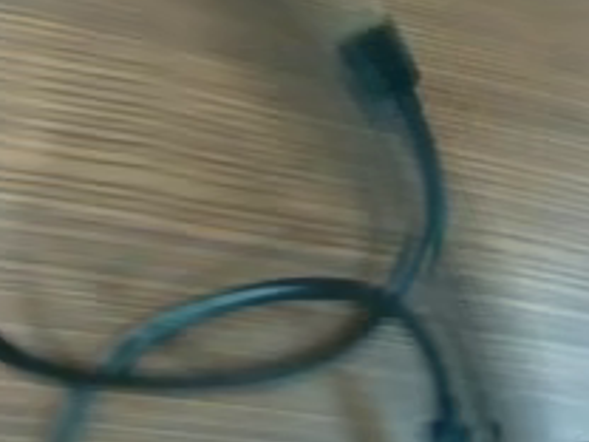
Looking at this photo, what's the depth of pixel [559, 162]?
310mm
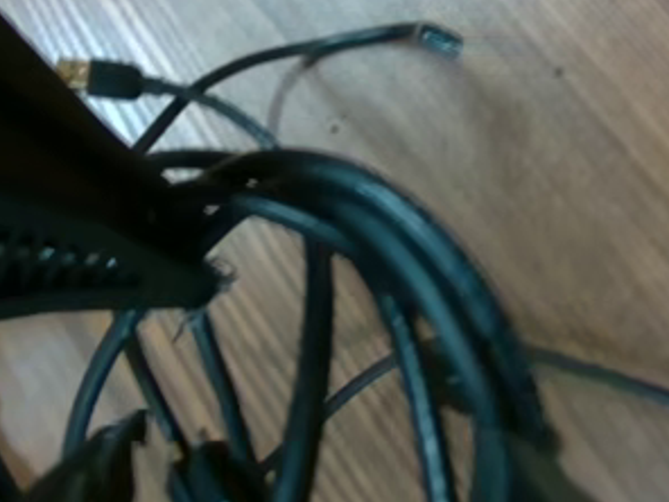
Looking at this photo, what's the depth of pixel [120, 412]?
374mm
